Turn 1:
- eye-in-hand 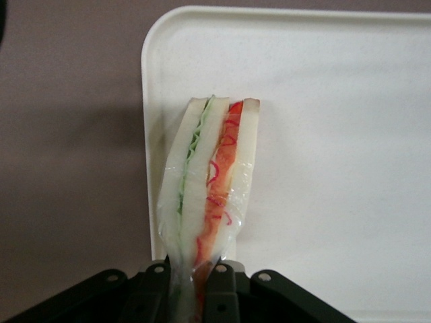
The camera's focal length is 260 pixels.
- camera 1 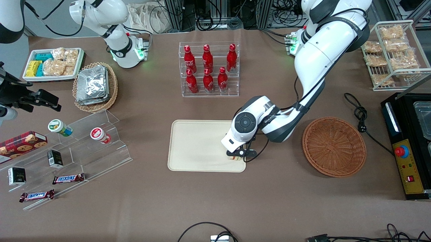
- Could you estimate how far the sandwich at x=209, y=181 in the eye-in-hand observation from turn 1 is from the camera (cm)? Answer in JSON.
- {"answer_cm": 13.3}
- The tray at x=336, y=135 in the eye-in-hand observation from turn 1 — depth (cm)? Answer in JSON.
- {"answer_cm": 19.6}
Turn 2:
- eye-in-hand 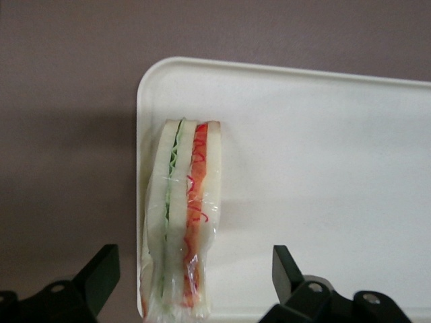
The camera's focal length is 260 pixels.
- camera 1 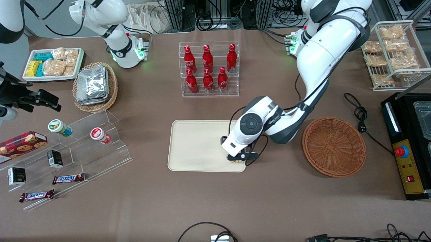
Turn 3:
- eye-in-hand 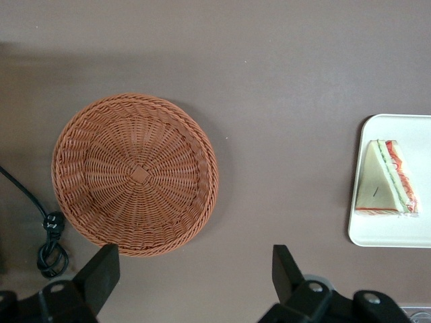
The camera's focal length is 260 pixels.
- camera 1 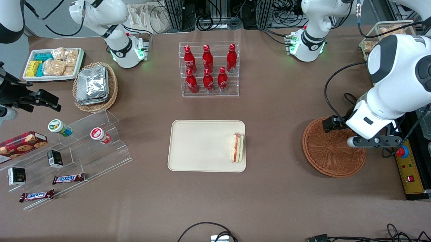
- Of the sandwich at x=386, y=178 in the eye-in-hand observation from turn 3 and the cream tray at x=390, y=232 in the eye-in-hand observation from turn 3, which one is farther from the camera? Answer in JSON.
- {"answer": "cream tray"}
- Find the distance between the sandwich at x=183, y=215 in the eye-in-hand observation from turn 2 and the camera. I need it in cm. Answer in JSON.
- {"answer_cm": 17.4}
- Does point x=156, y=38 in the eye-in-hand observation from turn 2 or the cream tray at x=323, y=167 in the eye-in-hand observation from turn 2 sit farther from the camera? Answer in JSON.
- {"answer": "cream tray at x=323, y=167 in the eye-in-hand observation from turn 2"}
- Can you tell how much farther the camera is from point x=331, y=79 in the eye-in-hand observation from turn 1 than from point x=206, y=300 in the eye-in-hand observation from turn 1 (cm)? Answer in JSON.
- {"answer_cm": 9.5}
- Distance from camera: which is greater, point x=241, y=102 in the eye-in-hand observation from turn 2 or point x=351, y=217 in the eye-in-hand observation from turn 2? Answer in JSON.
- {"answer": "point x=351, y=217 in the eye-in-hand observation from turn 2"}
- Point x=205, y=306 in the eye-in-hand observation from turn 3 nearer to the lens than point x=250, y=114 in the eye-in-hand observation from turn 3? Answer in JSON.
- {"answer": false}
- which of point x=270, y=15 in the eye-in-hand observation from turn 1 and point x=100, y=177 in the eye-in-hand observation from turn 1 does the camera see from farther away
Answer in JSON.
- {"answer": "point x=100, y=177 in the eye-in-hand observation from turn 1"}
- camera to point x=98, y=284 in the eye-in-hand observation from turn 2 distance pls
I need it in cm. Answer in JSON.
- {"answer_cm": 12.3}
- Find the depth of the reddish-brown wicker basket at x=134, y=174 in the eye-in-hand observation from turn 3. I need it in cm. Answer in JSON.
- {"answer_cm": 49.5}
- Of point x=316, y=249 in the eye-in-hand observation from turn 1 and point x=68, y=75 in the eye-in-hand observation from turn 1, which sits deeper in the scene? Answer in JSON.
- {"answer": "point x=316, y=249 in the eye-in-hand observation from turn 1"}
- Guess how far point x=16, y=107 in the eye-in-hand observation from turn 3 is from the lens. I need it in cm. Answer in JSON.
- {"answer_cm": 48.5}
